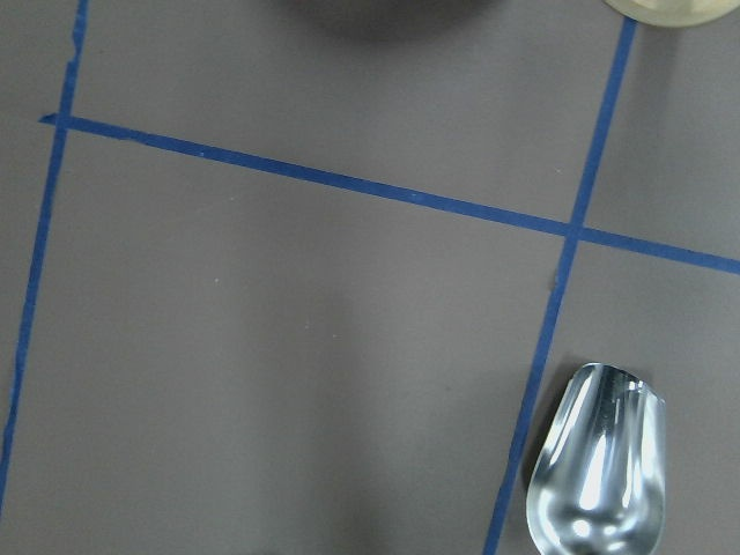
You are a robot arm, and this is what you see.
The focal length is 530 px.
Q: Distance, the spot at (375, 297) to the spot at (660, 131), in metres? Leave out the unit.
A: 0.240
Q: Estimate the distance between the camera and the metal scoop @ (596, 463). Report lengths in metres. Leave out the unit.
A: 0.388
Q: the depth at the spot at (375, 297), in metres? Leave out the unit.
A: 0.408
